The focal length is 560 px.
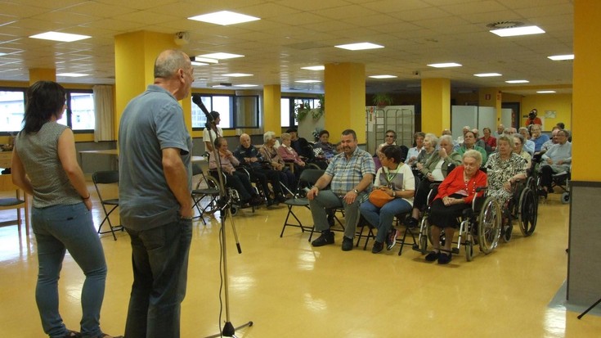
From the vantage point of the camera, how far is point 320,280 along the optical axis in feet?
15.1

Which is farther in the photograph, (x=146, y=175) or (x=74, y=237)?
(x=74, y=237)

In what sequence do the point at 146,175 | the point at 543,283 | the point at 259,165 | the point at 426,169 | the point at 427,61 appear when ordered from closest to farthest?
the point at 146,175, the point at 543,283, the point at 426,169, the point at 259,165, the point at 427,61

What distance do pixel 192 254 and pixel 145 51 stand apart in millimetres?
3227

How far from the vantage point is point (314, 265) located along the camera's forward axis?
16.7 feet

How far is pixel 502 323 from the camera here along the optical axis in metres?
3.59

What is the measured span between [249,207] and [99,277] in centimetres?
550

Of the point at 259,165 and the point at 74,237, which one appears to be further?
the point at 259,165

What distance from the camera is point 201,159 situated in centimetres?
874

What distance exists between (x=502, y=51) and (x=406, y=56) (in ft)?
5.57

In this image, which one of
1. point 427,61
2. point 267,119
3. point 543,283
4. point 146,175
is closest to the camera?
point 146,175

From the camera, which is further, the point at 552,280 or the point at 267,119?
the point at 267,119

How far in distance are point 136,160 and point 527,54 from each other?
9704 mm

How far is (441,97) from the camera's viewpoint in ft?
50.2

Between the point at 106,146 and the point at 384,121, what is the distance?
7922mm

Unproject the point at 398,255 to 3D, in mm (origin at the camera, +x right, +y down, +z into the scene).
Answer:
(956, 844, 5426)

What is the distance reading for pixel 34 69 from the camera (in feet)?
38.0

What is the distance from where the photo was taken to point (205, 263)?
205 inches

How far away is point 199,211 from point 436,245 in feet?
12.1

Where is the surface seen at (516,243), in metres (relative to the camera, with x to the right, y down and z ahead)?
(2.31, 0.80, 5.96)

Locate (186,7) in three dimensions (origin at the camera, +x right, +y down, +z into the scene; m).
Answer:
(-1.23, -1.74, 6.03)

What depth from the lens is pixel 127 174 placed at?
246cm

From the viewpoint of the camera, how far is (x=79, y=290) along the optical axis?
14.4ft
